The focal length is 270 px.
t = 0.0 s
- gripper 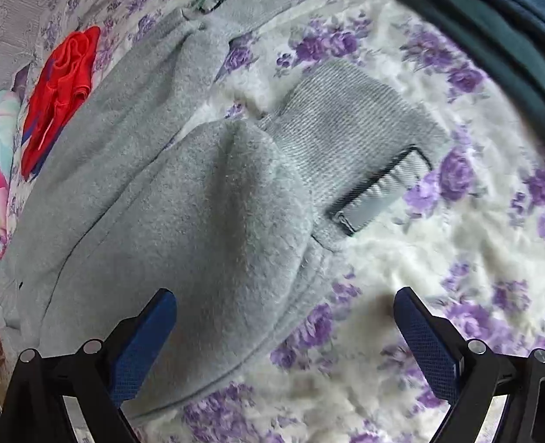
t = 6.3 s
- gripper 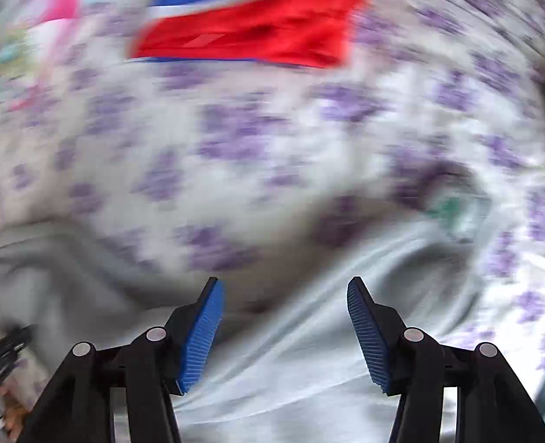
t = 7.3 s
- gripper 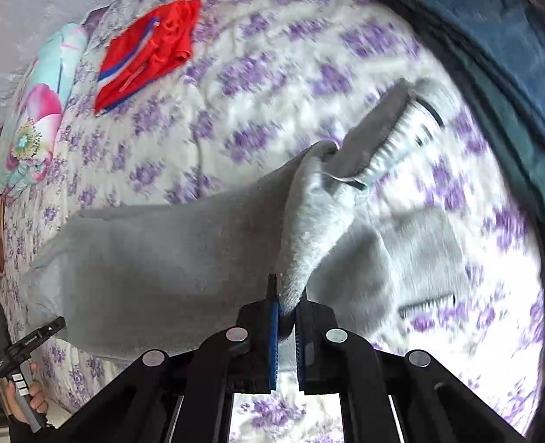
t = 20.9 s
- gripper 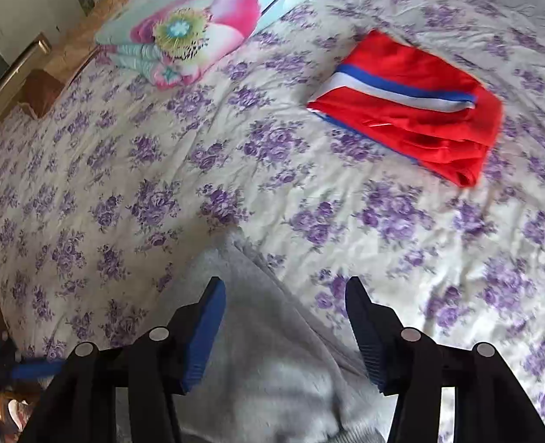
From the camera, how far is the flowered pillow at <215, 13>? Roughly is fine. 304mm
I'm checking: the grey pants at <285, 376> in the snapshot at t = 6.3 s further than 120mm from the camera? yes
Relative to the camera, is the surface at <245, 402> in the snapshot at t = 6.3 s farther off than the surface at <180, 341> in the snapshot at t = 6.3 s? yes
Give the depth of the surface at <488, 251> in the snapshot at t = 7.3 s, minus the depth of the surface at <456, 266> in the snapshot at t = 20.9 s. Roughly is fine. -35mm
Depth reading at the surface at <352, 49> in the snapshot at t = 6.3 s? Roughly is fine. 217mm
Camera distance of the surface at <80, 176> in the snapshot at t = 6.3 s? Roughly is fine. 254mm
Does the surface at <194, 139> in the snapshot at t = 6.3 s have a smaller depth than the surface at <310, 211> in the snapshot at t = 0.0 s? no
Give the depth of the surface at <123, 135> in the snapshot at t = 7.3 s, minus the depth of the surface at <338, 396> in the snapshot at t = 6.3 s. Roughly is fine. 182mm
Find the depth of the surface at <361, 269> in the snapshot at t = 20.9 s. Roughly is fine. 241mm
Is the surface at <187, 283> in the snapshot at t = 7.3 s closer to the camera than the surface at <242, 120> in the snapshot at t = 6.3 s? no
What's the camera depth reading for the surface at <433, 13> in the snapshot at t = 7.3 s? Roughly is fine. 198mm
